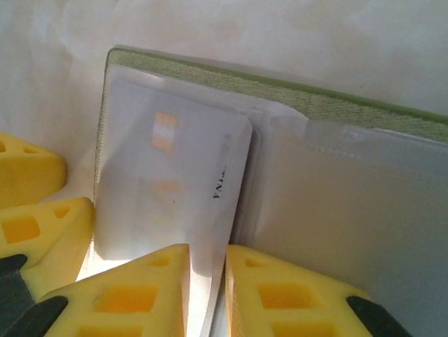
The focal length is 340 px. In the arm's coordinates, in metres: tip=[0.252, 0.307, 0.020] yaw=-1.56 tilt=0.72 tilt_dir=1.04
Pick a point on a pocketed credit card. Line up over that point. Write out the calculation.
Pocketed credit card: pixel (171, 172)
Going straight down, the gripper lands at: (221, 253)
Error right in the picture ≈ -0.019 m
Error up in the picture ≈ 0.021 m
Picture right, in the arm's axes = (cos(yaw), sin(yaw)) = (cos(-1.56), sin(-1.56)) = (0.011, -1.000)
Picture up, in the arm's axes = (-sin(yaw), cos(yaw)) = (1.000, 0.011)
Move = error right * picture right + error up * picture up = -0.019 * (0.011, -1.000) + 0.021 * (1.000, 0.011) = (0.021, 0.019) m
Goal = tip + move = (0.252, 0.307) + (0.021, 0.019) = (0.273, 0.326) m
Distance to move = sqrt(0.021^2 + 0.019^2) = 0.028 m
Lined up before moving (within 0.02 m)? 0.028 >= 0.02, so no
